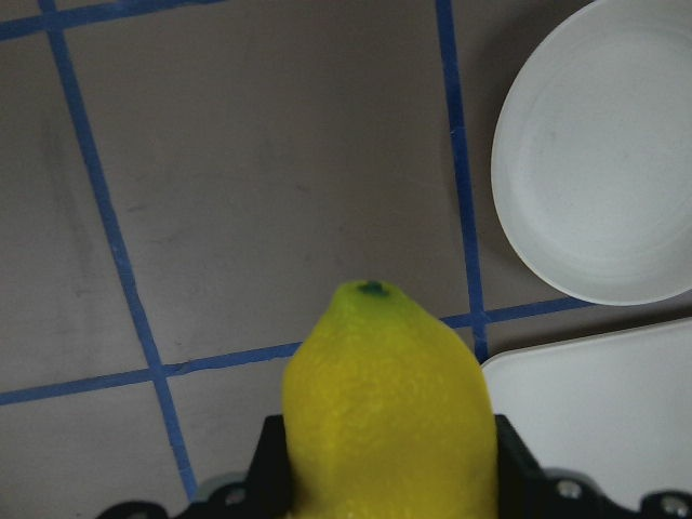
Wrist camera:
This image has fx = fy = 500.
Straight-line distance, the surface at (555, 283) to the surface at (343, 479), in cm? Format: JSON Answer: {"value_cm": 25.5}
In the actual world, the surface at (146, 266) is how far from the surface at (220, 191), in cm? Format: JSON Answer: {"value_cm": 7.4}
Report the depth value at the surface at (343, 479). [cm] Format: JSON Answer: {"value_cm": 12.3}
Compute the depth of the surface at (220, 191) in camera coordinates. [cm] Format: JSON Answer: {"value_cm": 33.4}
